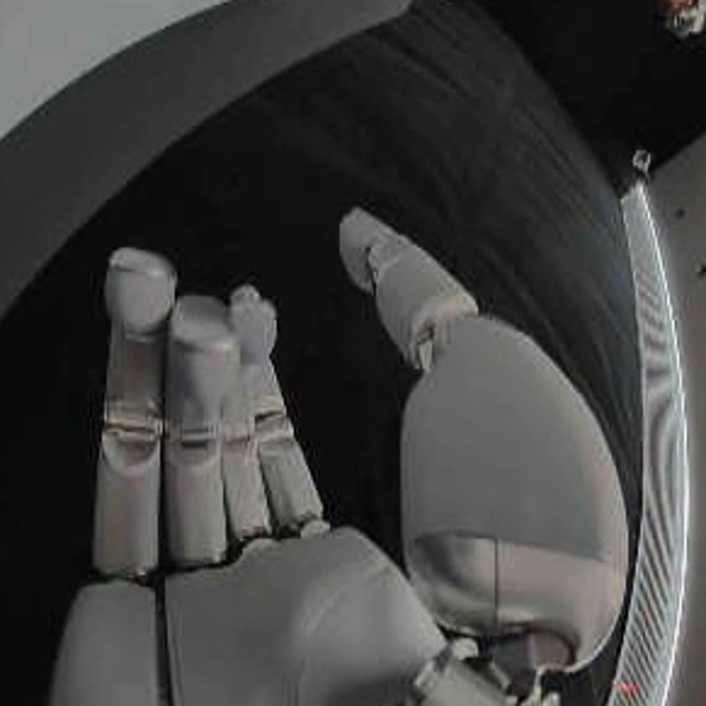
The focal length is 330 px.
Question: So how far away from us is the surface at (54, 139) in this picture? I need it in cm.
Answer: 13.9 cm.

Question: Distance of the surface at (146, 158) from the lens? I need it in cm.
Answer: 24.7 cm.

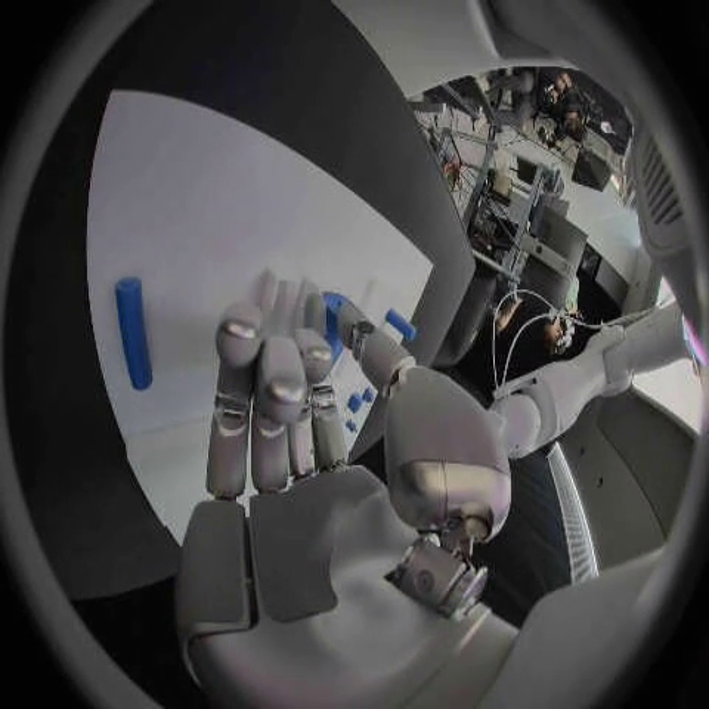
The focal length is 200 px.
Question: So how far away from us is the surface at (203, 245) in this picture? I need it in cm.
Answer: 8.3 cm.

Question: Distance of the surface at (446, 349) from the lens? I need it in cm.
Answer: 141.0 cm.

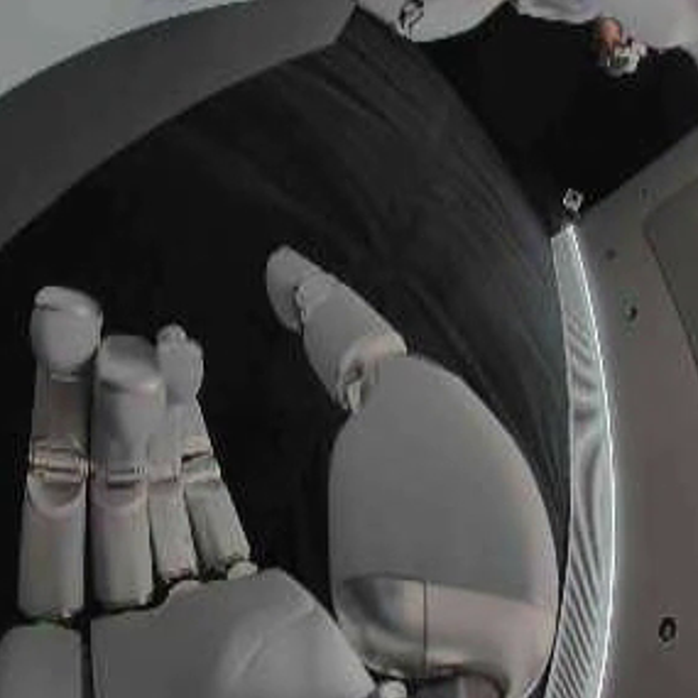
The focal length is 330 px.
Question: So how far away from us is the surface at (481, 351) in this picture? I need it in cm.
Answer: 124.6 cm.

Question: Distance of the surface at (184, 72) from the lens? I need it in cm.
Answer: 28.8 cm.

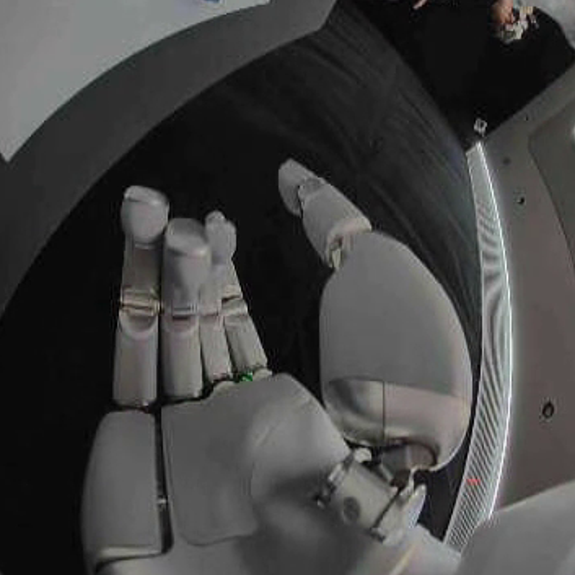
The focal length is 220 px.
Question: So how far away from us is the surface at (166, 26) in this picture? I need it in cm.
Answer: 13.6 cm.

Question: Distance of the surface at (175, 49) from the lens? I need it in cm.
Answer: 17.3 cm.

